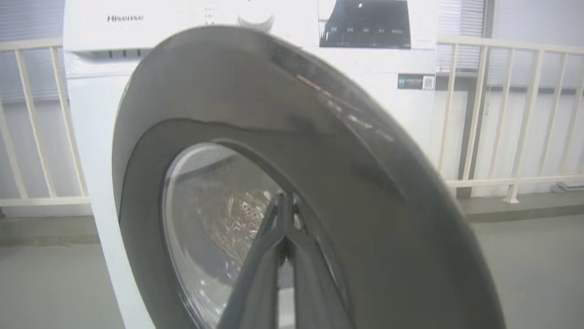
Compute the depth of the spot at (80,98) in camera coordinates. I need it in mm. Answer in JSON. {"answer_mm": 310}
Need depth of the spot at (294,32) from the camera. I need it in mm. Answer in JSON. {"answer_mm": 328}
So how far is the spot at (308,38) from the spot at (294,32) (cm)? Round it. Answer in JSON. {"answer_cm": 2}
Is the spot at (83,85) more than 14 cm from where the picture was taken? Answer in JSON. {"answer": true}
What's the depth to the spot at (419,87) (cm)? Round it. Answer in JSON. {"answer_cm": 35}
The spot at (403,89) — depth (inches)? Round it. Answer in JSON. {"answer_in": 14}
